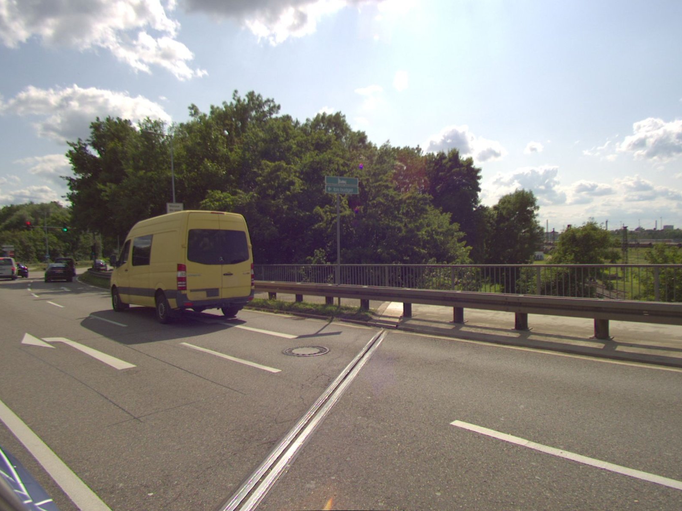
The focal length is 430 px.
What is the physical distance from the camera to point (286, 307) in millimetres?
12299

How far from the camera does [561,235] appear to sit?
3766 cm

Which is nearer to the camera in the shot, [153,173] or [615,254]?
[153,173]

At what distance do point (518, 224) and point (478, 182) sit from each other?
13.7m

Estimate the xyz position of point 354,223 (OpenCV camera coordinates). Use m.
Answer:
(0.60, -1.33, 18.36)

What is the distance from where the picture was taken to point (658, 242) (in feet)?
66.5

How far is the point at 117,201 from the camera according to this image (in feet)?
95.0

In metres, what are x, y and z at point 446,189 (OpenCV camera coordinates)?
(12.90, -7.85, 51.86)

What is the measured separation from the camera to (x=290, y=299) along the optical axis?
15.2 metres

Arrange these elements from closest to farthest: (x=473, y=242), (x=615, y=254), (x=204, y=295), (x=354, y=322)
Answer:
(x=204, y=295), (x=354, y=322), (x=615, y=254), (x=473, y=242)

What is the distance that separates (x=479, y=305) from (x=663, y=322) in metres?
2.86

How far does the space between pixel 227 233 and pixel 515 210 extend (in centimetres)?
6411

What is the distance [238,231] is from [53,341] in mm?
4153

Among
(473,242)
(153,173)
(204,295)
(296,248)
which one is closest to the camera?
(204,295)

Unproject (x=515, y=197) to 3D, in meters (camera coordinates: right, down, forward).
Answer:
(27.92, -8.94, 67.51)

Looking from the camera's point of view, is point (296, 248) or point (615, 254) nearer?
point (296, 248)

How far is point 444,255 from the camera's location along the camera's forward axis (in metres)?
30.1

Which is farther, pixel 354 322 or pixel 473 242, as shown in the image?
pixel 473 242

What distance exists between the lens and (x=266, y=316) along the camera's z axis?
12002mm

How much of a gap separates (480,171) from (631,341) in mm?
50597

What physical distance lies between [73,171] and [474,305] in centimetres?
4026

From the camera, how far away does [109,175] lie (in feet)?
111

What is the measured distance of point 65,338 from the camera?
886 cm
